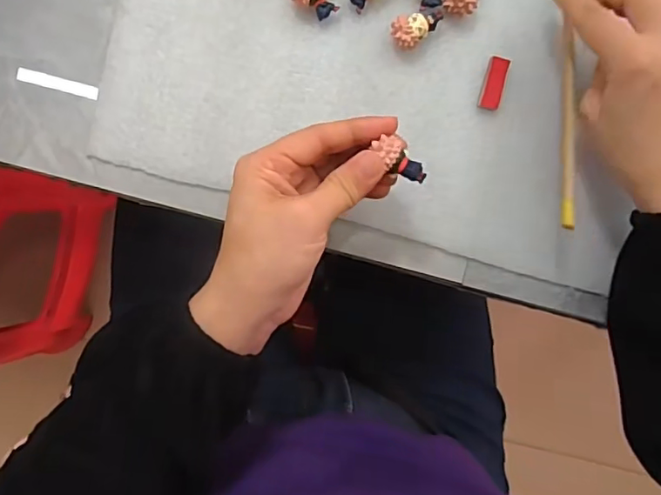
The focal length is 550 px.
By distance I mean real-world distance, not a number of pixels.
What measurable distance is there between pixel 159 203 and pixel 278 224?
11.2 cm

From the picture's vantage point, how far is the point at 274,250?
25.3cm

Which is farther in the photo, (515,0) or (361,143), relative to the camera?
(515,0)

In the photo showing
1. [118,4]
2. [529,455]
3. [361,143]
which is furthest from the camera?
[529,455]

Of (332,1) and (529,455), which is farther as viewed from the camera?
(529,455)

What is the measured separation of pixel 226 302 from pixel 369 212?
11.9cm

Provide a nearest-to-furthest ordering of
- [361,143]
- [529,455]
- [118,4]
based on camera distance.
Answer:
[361,143]
[118,4]
[529,455]

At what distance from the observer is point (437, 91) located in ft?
1.111

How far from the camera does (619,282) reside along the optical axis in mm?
324

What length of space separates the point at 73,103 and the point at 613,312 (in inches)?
13.79

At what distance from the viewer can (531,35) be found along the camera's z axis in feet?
1.119

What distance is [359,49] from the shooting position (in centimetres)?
33.6

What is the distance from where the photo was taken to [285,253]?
253mm

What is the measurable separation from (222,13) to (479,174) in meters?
0.190

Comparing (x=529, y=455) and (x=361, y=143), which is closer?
(x=361, y=143)

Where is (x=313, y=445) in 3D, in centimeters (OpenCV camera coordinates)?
(-1.1, 11.9, 34.9)

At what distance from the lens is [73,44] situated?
12.71 inches

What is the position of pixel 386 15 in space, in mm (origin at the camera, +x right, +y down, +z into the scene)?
(35, -149, 336)

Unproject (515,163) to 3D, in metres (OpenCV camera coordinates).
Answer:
(0.117, -0.055, 0.346)

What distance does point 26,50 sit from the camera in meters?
0.323

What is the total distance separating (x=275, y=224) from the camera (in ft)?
0.836

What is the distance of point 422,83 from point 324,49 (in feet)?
0.216

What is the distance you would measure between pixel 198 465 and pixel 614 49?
0.938ft
